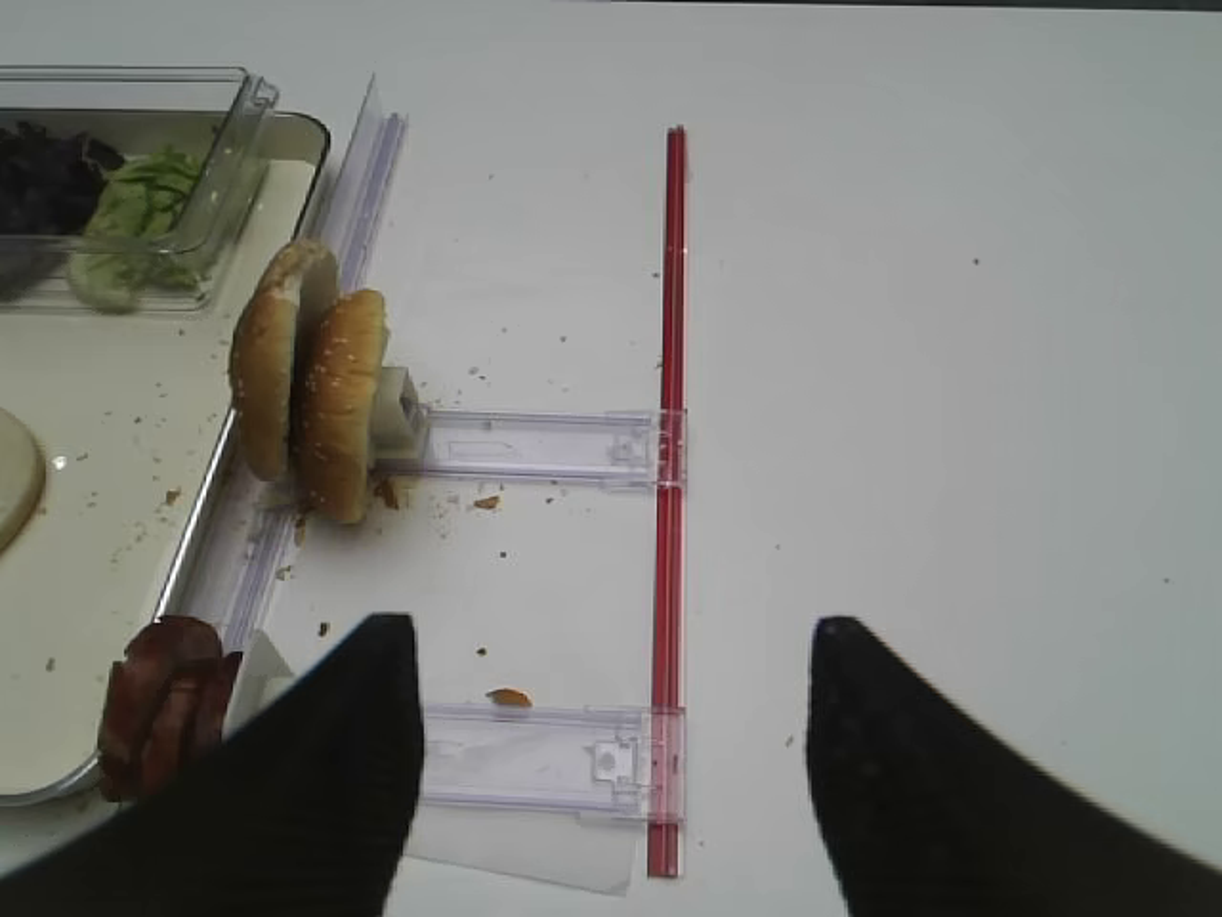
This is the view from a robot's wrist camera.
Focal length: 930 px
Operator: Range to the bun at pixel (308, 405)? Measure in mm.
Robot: The camera is 335 millimetres from the bun at pixel (308, 405).
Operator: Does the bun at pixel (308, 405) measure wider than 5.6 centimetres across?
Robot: no
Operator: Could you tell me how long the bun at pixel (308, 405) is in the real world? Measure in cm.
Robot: That's around 8.7 centimetres.
